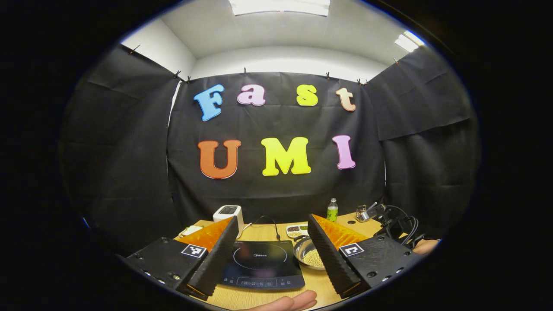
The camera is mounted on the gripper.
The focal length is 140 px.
1. Am I right that point (379, 136) is closer to the camera than point (218, 68), or not?
(A) No (B) Yes
B
2. From this vantage point, how far off is point (322, 127)?
(A) 490mm (B) 1885mm (C) 3697mm (D) 961mm
D
3. please estimate depth for point (338, 143)
(A) 951mm (B) 640mm (C) 1412mm
A
4. Give me the depth of point (227, 132).
(A) 1658mm (B) 921mm (C) 511mm
B
5. Estimate the camera's range to point (186, 223).
(A) 776mm (B) 449mm (C) 260mm (D) 150mm
A
6. Point (236, 100) is how far from the camera?
(A) 1362mm (B) 942mm (C) 651mm (D) 450mm
B
